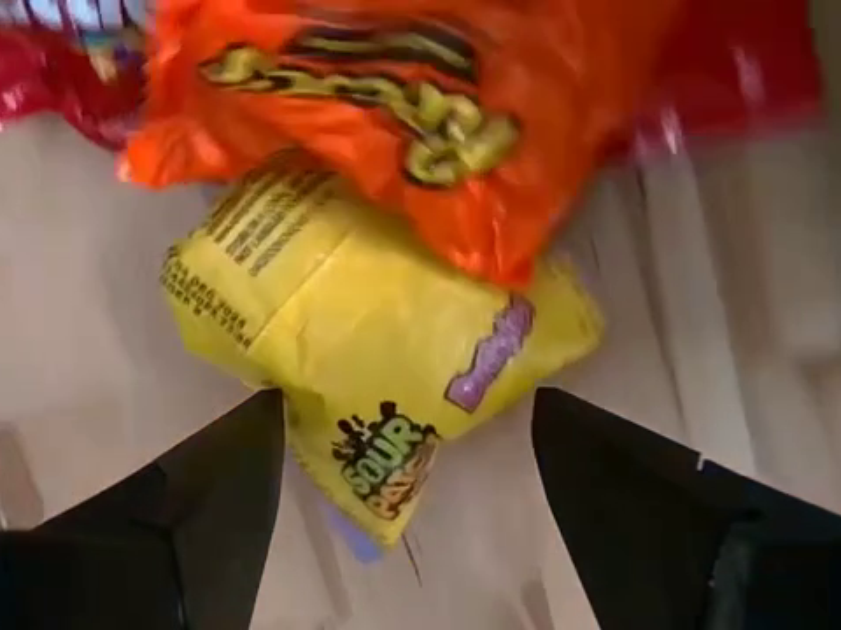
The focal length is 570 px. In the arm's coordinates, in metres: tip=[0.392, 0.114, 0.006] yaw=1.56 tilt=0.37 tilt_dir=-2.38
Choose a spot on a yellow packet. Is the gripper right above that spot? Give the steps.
Yellow packet: at (388, 333)
Spot straight below the gripper: (417, 411)
Gap right in the image ≈ -0.003 m
Gap up in the image ≈ 0.016 m
Image right, in the arm's axes = (cos(yaw), sin(yaw)) = (cos(1.56), sin(1.56)) = (0.011, 1.000)
Image up, in the arm's axes = (-sin(yaw), cos(yaw)) = (-1.000, 0.011)
Move = gap right · image right + gap up · image up = -0.003 · (0.011, 1.000) + 0.016 · (-1.000, 0.011) = (-0.016, -0.003) m
Goal = tip + move = (0.392, 0.114) + (-0.016, -0.003) = (0.376, 0.111) m
Length of the move = √((-0.016)² + (-0.003)²) = 0.016 m
Lined up (within 0.02 m)? 0.016 < 0.02, so yes
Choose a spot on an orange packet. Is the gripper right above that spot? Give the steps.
Orange packet: at (440, 88)
Spot straight below the gripper: (417, 411)
Gap right in the image ≈ 0.005 m
Gap up in the image ≈ 0.055 m
Image right, in the arm's axes = (cos(yaw), sin(yaw)) = (cos(1.56), sin(1.56)) = (0.011, 1.000)
Image up, in the arm's axes = (-sin(yaw), cos(yaw)) = (-1.000, 0.011)
Move = gap right · image right + gap up · image up = 0.005 · (0.011, 1.000) + 0.055 · (-1.000, 0.011) = (-0.055, 0.006) m
Goal = tip + move = (0.392, 0.114) + (-0.055, 0.006) = (0.337, 0.120) m
Length of the move = √((-0.055)² + 0.006²) = 0.055 m
Lined up (within 0.02 m)? 0.055 ≥ 0.02, so no
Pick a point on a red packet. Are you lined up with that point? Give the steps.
Red packet: at (20, 70)
Spot straight below the gripper: (417, 411)
Gap right in the image ≈ -0.083 m
Gap up in the image ≈ 0.068 m
Image right, in the arm's axes = (cos(yaw), sin(yaw)) = (cos(1.56), sin(1.56)) = (0.011, 1.000)
Image up, in the arm's axes = (-sin(yaw), cos(yaw)) = (-1.000, 0.011)
Move = gap right · image right + gap up · image up = -0.083 · (0.011, 1.000) + 0.068 · (-1.000, 0.011) = (-0.069, -0.082) m
Goal = tip + move = (0.392, 0.114) + (-0.069, -0.082) = (0.323, 0.032) m
Length of the move = √((-0.069)² + (-0.082)²) = 0.107 m
Lined up (within 0.02 m)? 0.107 ≥ 0.02, so no
